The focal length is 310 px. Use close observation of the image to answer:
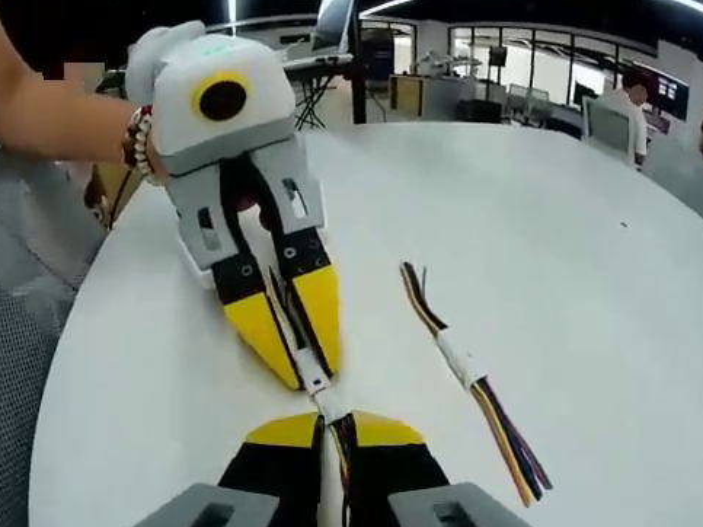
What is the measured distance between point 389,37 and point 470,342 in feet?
20.158

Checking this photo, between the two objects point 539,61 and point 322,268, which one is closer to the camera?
point 322,268

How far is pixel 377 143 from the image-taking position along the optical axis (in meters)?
0.486

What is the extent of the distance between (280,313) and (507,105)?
564.4cm

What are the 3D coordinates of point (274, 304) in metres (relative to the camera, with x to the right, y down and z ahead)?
(-0.043, 0.023, 0.169)

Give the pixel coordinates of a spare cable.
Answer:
[475,382]

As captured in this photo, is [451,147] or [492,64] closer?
[451,147]

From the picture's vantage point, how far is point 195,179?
0.143 m

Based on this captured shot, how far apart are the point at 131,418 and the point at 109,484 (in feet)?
0.131

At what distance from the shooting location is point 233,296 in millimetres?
134

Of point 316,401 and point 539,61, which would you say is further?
point 539,61

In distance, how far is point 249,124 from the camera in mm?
119

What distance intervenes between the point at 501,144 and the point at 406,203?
38.4 cm

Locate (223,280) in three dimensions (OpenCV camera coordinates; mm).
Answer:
(-60, 7, 136)

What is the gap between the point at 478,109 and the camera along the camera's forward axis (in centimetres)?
401.8

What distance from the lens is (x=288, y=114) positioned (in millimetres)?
126

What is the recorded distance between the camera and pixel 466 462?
10.5cm

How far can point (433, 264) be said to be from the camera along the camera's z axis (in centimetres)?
21.6
